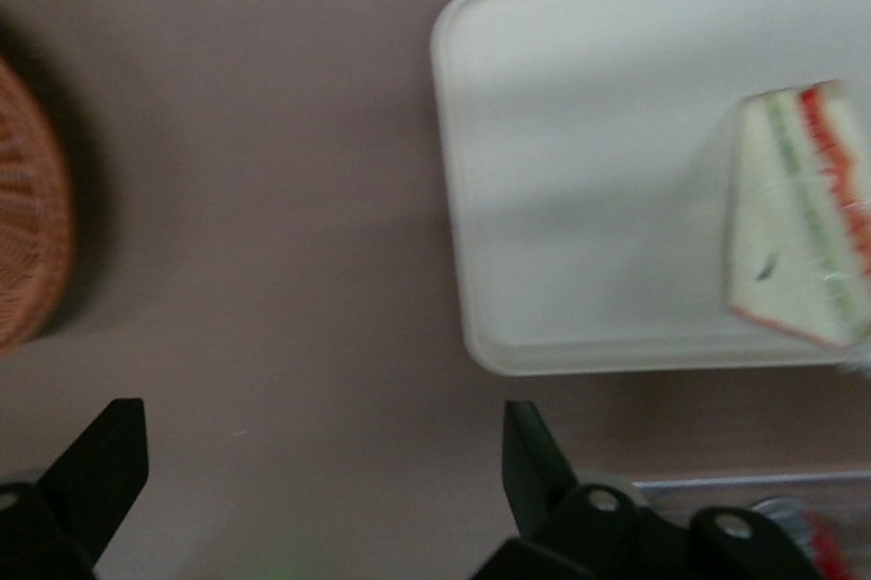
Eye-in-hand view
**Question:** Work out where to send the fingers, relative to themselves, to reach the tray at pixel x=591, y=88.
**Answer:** right: 14.4cm / up: 9.4cm / forward: 22.0cm

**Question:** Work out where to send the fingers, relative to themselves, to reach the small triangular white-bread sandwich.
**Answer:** right: 24.5cm / up: 2.4cm / forward: 17.0cm

